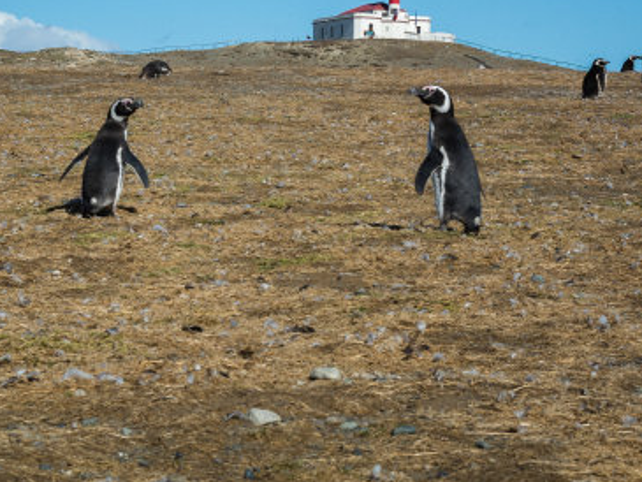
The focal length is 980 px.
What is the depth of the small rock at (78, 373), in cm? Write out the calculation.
Edge pixels: (62, 375), (94, 377)
Real size ≈ 24.0 cm
Size in pixels = √((94 - 62)² + (377 - 375)²) = 32 px
Distance from the camera = focal length × real size / size in pixels = 980 × 24.0 / 32 = 735.0 cm
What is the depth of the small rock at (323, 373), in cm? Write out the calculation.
Edge pixels: (308, 374), (342, 374)
Real size ≈ 25.4 cm
Size in pixels = 342 - 308 = 34 px
Distance from the camera = focal length × real size / size in pixels = 980 × 25.4 / 34 = 732.1 cm
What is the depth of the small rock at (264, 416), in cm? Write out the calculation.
Edge pixels: (246, 417), (281, 417)
Real size ≈ 22.6 cm
Size in pixels = 281 - 246 = 35 px
Distance from the camera = focal length × real size / size in pixels = 980 × 22.6 / 35 = 632.8 cm
